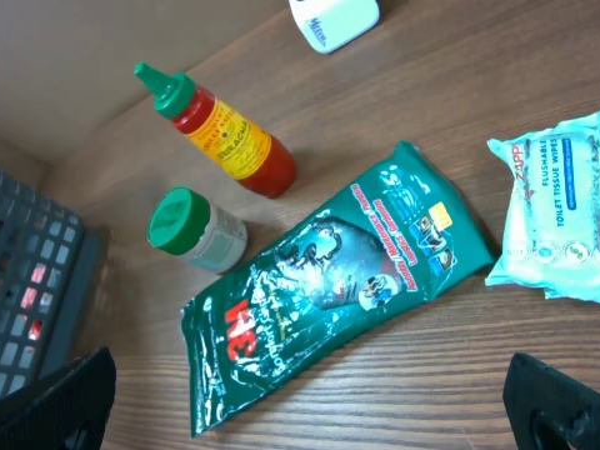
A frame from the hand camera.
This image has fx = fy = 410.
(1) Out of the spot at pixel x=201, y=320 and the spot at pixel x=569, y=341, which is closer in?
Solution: the spot at pixel x=569, y=341
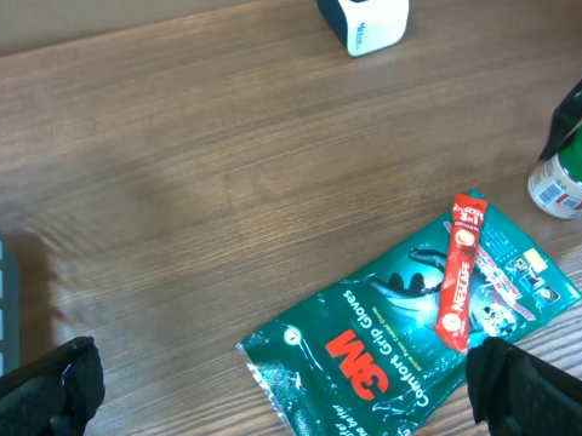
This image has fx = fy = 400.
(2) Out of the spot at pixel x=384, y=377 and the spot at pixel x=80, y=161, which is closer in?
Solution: the spot at pixel x=384, y=377
